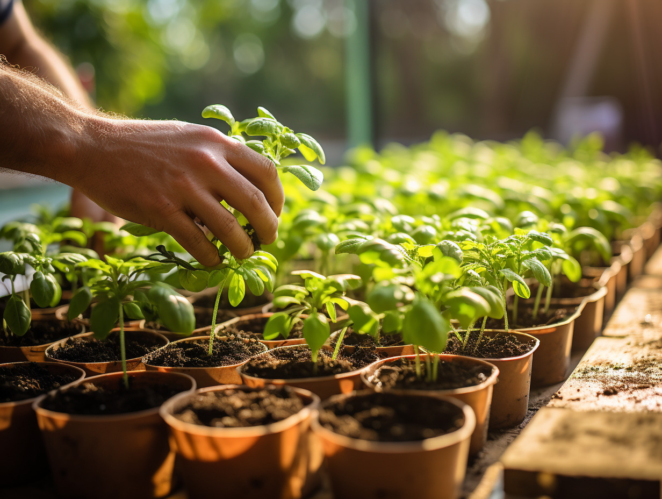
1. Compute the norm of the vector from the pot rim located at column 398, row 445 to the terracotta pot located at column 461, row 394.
approximately 8.2 centimeters
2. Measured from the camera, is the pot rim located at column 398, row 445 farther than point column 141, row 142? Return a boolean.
false
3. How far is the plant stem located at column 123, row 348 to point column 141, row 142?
approximately 14.0 centimeters
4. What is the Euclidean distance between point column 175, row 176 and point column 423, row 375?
approximately 21.3 centimeters
